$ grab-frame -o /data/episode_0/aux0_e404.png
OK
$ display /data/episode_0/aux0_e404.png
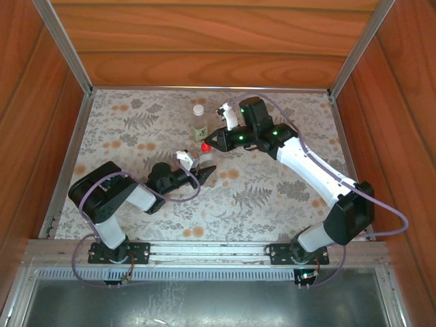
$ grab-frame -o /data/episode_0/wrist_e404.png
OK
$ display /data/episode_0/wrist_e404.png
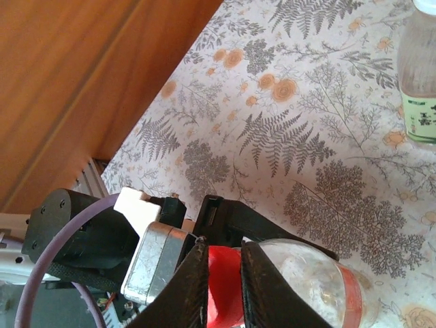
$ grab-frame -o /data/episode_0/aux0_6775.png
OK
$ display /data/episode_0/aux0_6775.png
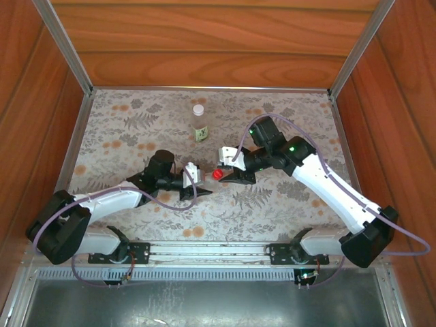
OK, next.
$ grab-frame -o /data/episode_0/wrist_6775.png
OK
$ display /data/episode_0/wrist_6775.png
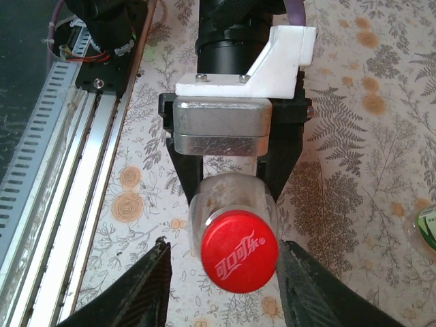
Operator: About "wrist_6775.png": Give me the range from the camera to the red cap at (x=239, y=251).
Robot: approx. 9.6 cm
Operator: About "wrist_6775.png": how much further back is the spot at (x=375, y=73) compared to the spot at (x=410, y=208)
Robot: approx. 9.2 cm
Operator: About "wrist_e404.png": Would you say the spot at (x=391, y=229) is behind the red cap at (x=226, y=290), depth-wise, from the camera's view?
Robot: yes
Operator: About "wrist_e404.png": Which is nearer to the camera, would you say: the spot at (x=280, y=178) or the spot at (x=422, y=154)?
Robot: the spot at (x=422, y=154)
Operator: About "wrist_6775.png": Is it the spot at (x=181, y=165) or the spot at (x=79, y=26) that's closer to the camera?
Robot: the spot at (x=181, y=165)
